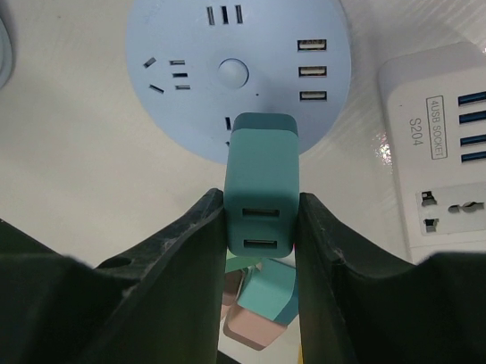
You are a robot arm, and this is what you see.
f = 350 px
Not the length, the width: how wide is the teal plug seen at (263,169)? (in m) 0.025 m
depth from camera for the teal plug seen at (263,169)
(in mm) 122 mm
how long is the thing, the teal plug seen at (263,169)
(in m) 0.055 m
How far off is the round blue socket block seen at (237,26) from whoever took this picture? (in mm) 150 mm
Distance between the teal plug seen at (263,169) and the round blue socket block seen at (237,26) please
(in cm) 6.7 cm
